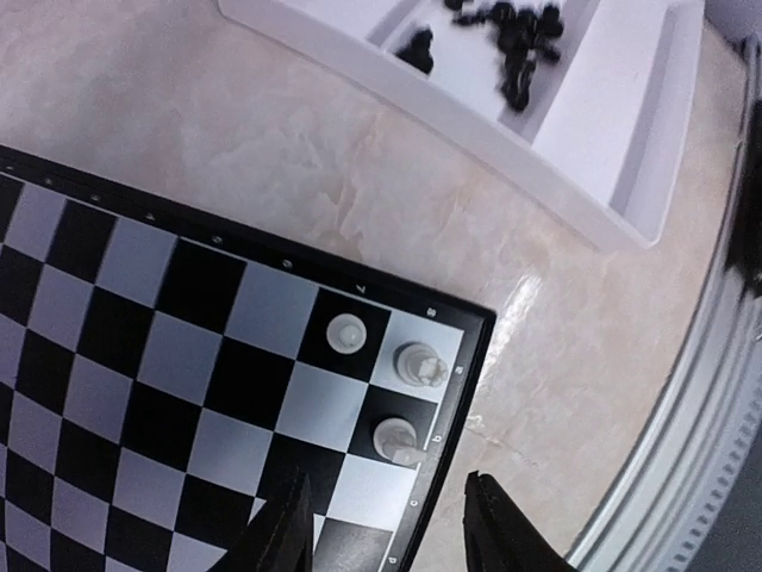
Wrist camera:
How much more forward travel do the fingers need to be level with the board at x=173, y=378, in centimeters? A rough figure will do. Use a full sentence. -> Moving straight along its axis, the tool tip reaches the level of the board at x=173, y=378 after 6 cm.
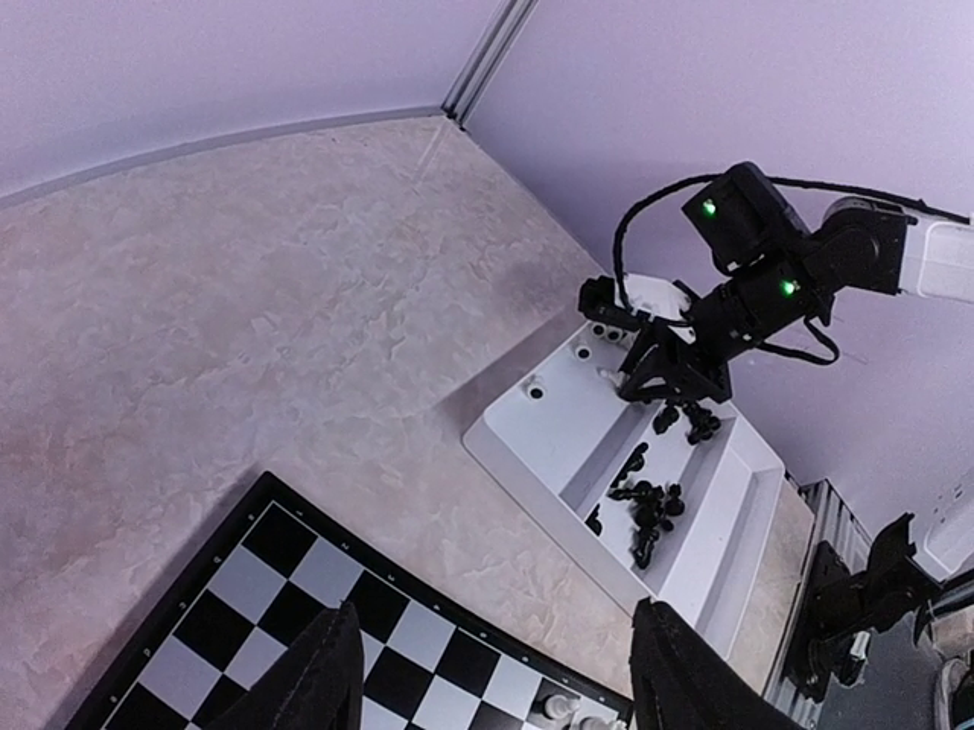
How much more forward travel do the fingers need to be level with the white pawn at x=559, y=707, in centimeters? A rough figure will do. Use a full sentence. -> Moving straight along its axis, the tool tip reaches the level of the white pawn at x=559, y=707 after 10 cm.
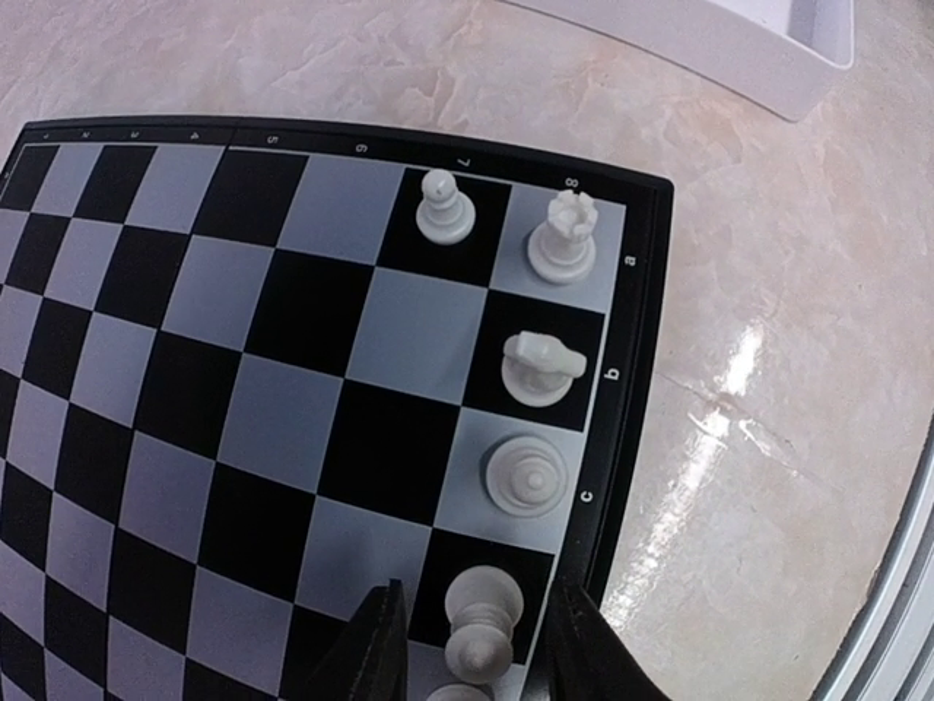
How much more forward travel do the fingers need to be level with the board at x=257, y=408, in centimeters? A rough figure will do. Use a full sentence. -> Moving straight along its axis, the tool tip reaches the level of the board at x=257, y=408 after 5 cm.
